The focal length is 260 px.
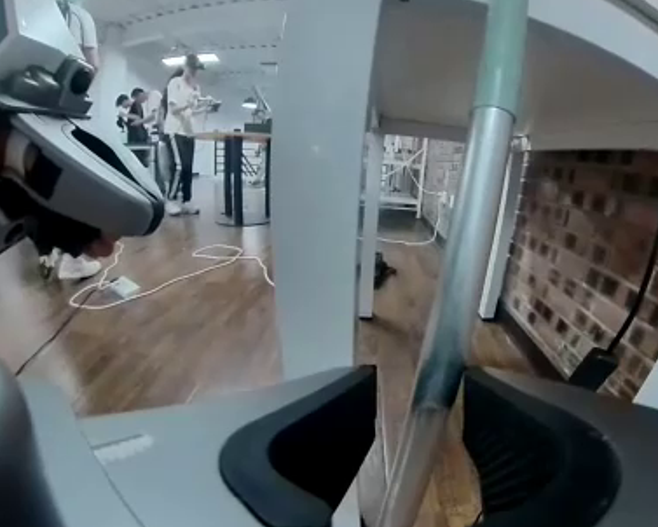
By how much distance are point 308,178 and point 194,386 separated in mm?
782

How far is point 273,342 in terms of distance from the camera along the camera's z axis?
0.899 m

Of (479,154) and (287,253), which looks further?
(287,253)

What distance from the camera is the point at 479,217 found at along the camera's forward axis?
0.082 m

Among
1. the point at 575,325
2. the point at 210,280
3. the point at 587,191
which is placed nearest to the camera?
the point at 587,191

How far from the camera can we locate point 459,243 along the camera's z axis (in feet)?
0.282

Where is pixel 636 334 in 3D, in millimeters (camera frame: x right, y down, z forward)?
(582, 166, 284)

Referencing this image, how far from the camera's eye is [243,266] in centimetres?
149.9

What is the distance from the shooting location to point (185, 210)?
2.758 m

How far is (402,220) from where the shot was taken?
102.89 inches

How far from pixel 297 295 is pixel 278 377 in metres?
0.669

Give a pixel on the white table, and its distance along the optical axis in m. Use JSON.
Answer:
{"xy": [327, 147], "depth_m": 0.132}

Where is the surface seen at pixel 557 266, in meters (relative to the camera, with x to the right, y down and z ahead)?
(0.629, 0.020, 0.554)

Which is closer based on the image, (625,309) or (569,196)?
(625,309)

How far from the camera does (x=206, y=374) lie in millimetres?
764

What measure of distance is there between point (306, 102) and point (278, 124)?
2.0 centimetres

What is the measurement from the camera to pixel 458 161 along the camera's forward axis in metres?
1.494

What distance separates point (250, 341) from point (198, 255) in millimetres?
938
